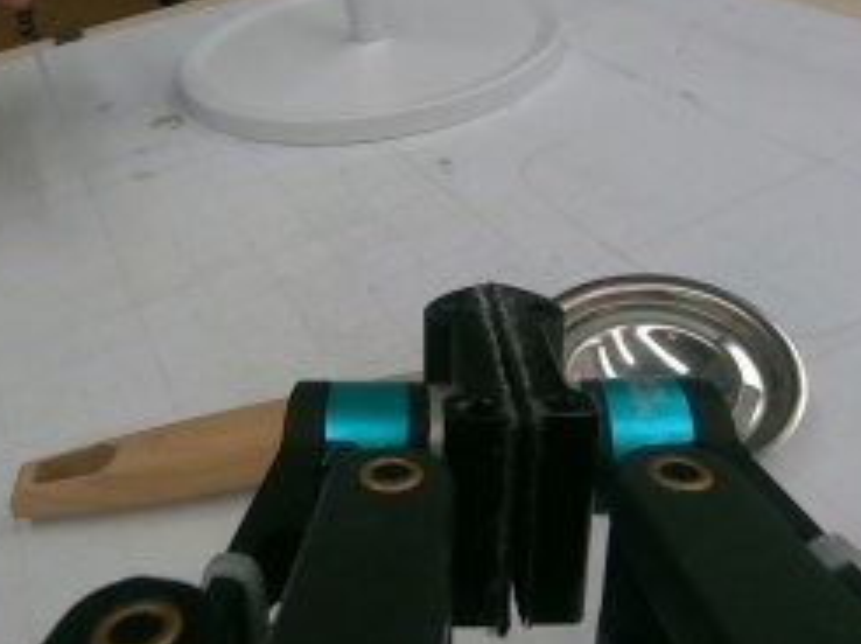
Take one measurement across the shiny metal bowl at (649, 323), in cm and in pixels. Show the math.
Actual size ≈ 6.9 cm
Edge pixels: (558, 298), (805, 398)
Size in pixels = √((805 − 558)² + (398 − 298)²) = 266 px
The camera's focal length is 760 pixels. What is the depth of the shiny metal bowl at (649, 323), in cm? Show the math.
Distance from the camera = focal length × actual size ÷ size in pixels = 760 × 6.9 ÷ 266 = 19.7 cm
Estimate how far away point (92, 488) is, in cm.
18.9
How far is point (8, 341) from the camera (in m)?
0.26
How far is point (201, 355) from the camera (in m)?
0.24
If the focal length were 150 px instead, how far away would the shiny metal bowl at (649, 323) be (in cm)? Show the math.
Distance from the camera = focal length × actual size ÷ size in pixels = 150 × 6.9 ÷ 266 = 3.9 cm
